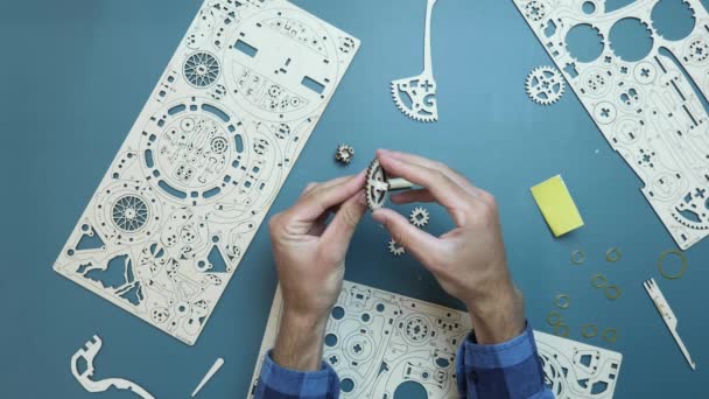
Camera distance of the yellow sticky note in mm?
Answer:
around 716 mm
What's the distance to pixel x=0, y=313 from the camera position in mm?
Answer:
around 711 mm
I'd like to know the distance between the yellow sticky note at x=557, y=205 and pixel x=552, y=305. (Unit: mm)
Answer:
around 94 mm
